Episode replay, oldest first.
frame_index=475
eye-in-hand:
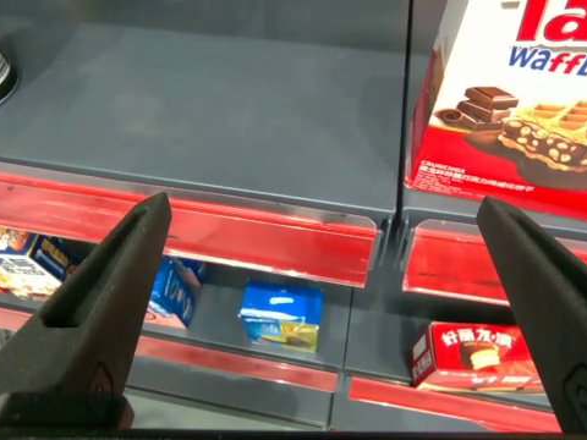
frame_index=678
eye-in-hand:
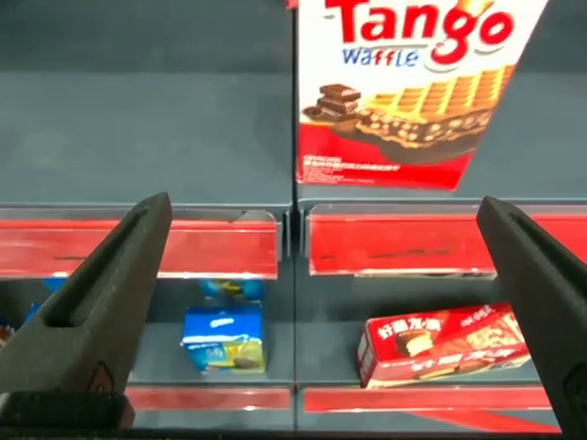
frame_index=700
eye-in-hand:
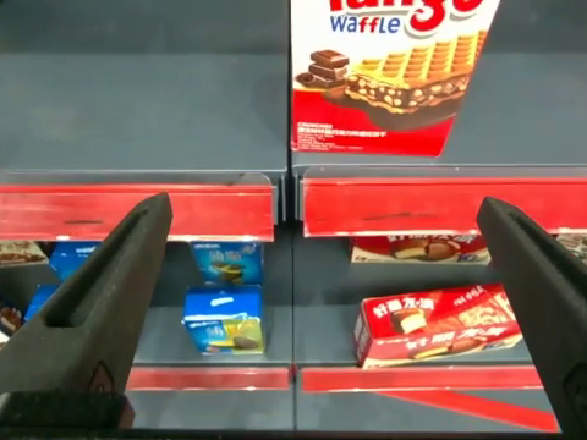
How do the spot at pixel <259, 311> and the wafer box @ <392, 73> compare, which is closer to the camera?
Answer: The wafer box @ <392, 73>
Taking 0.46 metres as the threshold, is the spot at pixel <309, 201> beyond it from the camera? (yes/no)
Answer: No
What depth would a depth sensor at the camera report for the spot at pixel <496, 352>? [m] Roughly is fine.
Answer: Roughly 0.58 metres
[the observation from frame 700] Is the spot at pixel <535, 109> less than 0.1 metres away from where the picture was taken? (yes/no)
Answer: No
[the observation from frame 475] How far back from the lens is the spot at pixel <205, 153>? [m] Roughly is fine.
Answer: Roughly 0.24 metres
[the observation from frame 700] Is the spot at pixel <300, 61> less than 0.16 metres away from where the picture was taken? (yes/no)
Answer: No
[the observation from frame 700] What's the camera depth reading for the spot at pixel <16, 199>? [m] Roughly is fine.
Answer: Roughly 0.26 metres
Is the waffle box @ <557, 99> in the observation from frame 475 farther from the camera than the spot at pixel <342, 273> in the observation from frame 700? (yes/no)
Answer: No
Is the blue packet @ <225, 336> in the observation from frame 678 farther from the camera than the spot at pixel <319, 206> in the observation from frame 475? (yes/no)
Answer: Yes
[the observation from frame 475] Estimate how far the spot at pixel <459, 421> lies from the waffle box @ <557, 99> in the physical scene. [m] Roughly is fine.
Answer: Roughly 0.57 metres
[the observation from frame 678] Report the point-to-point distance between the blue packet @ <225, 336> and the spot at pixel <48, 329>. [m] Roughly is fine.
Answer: Roughly 0.42 metres
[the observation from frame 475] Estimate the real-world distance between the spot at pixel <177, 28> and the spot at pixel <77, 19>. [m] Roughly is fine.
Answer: Roughly 0.08 metres
